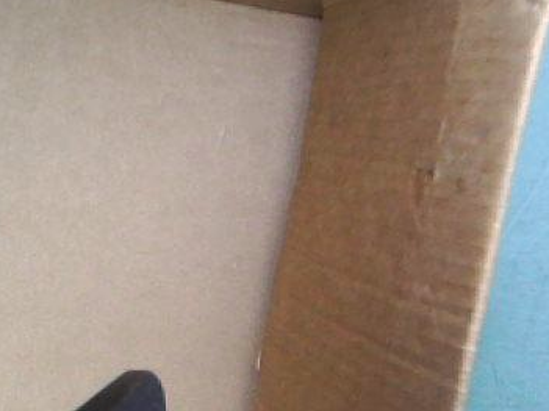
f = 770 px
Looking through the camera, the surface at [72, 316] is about 26.1 cm away.
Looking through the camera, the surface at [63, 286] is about 26.1 cm away.
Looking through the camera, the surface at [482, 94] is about 15.3 cm away.
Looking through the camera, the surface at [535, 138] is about 25.0 cm away.
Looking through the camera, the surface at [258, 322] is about 25.4 cm away.
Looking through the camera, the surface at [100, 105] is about 25.9 cm away.
